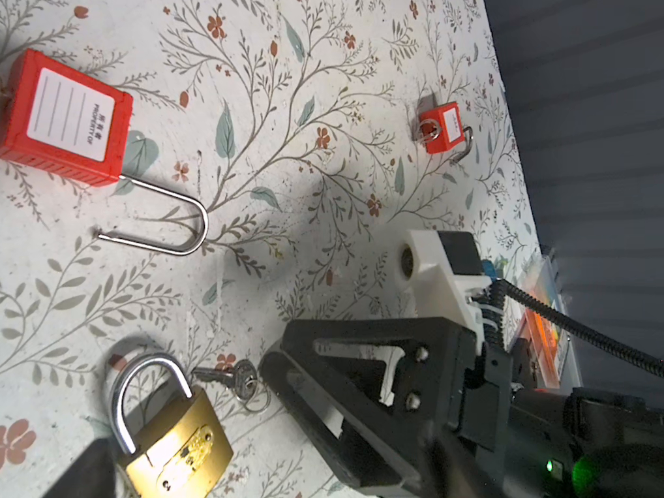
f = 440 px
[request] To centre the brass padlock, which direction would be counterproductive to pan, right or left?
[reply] right
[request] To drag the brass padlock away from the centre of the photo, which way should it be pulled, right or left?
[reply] left
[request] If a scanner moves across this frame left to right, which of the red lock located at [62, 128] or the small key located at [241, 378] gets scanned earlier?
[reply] the red lock
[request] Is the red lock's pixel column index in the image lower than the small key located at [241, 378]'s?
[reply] yes
